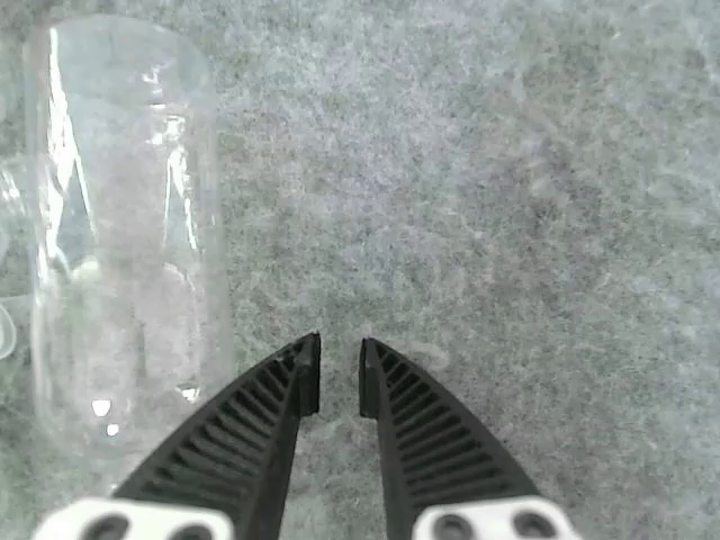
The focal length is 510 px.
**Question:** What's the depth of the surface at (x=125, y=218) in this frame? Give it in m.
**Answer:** About 0.151 m.

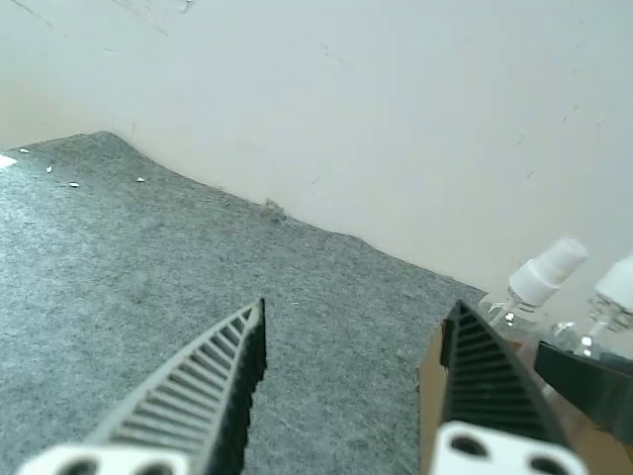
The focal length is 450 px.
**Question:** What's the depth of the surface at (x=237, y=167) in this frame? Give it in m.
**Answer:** About 0.523 m.

